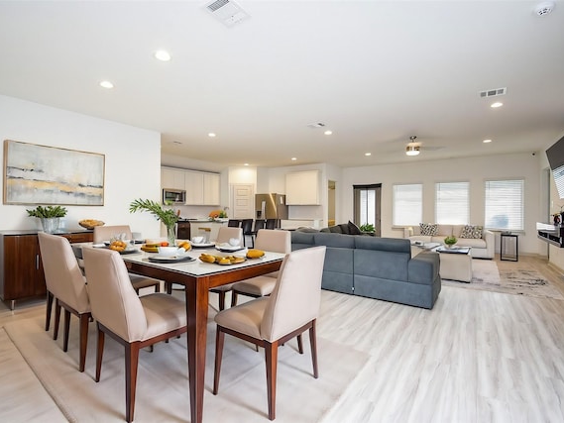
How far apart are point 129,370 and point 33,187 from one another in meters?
3.42

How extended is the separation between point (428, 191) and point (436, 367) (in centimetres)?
698

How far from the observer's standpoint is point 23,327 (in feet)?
9.01

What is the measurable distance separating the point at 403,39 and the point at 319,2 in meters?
0.83

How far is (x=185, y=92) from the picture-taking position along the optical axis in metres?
3.38

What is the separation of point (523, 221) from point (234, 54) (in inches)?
316

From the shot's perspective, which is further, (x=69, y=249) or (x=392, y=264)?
(x=392, y=264)

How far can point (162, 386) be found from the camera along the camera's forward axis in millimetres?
1909

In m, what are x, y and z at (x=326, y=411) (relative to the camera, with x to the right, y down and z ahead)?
(0.26, 1.17, 1.69)

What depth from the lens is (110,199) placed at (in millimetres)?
4438

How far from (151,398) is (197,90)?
3013mm

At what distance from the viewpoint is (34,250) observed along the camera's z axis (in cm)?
330

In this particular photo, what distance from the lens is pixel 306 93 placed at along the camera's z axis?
11.2 feet

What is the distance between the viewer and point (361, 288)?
390cm

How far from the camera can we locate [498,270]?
5503mm

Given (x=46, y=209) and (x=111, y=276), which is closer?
(x=111, y=276)

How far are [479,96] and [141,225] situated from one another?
5.20 metres

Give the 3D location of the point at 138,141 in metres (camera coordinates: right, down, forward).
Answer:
(-2.43, -1.19, 4.79)

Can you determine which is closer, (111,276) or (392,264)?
(111,276)

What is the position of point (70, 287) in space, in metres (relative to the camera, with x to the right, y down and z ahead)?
(-1.56, 0.56, 2.08)

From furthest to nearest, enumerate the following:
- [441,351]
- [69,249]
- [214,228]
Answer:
[214,228], [441,351], [69,249]

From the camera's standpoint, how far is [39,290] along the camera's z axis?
11.0 feet

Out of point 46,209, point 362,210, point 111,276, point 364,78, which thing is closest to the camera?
point 111,276
